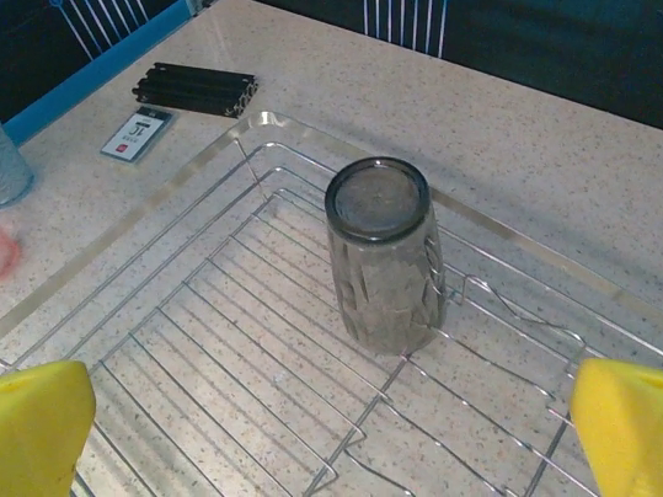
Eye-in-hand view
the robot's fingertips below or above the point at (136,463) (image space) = above
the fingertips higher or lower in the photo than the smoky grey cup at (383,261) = lower
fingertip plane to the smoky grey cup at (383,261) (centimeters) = 15.7
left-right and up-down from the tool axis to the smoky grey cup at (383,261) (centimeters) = 3.0 right / 7.2 down
